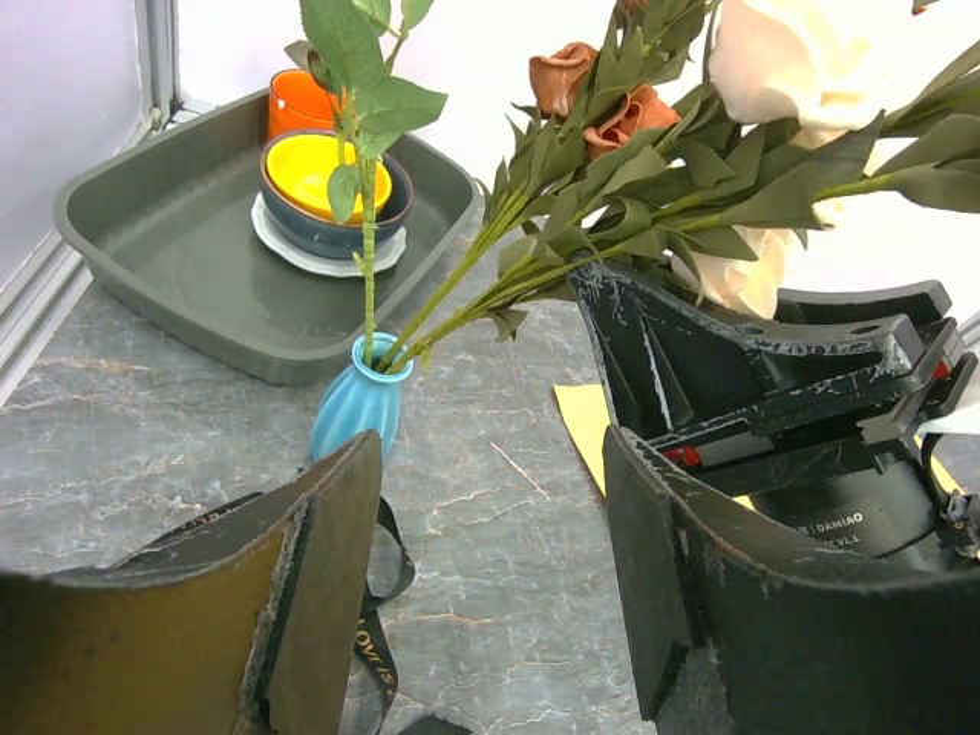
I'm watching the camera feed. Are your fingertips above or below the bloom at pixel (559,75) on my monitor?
below

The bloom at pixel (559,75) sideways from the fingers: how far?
1.3 inches to the right

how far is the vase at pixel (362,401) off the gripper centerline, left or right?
3.3 inches to the left

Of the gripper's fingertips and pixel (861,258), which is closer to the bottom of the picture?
the gripper's fingertips

